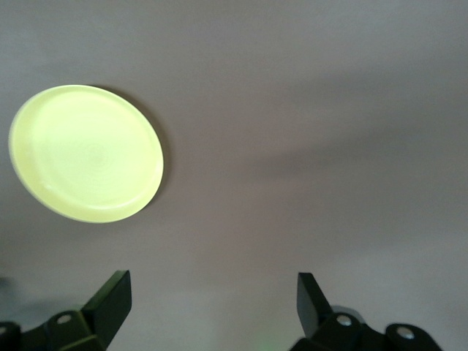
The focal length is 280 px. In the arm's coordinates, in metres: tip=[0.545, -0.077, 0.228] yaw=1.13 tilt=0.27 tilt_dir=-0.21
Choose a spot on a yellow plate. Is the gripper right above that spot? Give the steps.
Yellow plate: pixel (87, 153)
Where the gripper would land: (214, 155)
Error right in the picture ≈ -0.166 m
Error up in the picture ≈ 0.010 m
Picture right, in the arm's axes = (cos(yaw), sin(yaw)) = (cos(1.13), sin(1.13)) = (0.427, 0.904)
Picture up, in the arm's axes = (-sin(yaw), cos(yaw)) = (-0.904, 0.427)
Move = error right × picture right + error up × picture up = -0.166 × (0.427, 0.904) + 0.010 × (-0.904, 0.427) = (-0.080, -0.146) m
Target = tip + move = (0.545, -0.077) + (-0.080, -0.146) = (0.465, -0.223) m
Distance to move = √((-0.080)² + (-0.146)²) = 0.166 m
Lined up (within 0.02 m)? 0.166 ≥ 0.02, so no
